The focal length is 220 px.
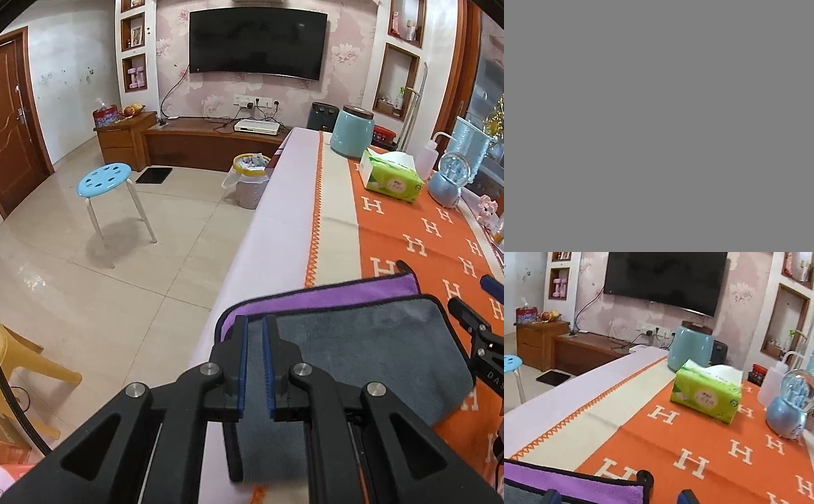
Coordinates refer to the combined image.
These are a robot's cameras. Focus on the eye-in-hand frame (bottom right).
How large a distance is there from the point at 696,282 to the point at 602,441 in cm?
183.9

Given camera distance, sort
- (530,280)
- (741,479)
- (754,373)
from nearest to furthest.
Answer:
(741,479)
(754,373)
(530,280)

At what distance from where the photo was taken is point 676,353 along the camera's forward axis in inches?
23.54

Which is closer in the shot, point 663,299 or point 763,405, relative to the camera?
point 763,405

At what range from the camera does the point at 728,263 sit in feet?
5.67

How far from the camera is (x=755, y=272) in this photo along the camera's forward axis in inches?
65.58

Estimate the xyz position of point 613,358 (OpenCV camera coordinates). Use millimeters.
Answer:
(-395, -177, 1927)

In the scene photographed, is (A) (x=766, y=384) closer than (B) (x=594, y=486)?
No

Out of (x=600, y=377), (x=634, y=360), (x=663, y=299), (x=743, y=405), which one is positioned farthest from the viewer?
(x=663, y=299)

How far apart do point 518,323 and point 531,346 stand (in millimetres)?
309

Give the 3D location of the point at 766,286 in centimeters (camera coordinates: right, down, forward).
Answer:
(94.3, -83.6, 166.6)

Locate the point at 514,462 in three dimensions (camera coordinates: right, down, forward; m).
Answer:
(-0.169, 0.092, 0.206)

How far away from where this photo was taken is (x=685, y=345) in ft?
1.90

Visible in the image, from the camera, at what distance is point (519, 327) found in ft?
6.67

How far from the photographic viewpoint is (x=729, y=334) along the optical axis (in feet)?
6.28

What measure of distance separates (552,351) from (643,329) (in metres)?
0.95

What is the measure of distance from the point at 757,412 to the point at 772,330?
1.50 meters

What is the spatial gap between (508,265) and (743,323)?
127.30 inches

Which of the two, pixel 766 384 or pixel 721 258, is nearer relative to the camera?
pixel 766 384

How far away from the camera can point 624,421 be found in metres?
0.35

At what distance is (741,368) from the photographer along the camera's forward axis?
1.94 m

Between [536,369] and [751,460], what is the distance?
2.30 m

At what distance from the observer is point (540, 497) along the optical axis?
0.17 metres
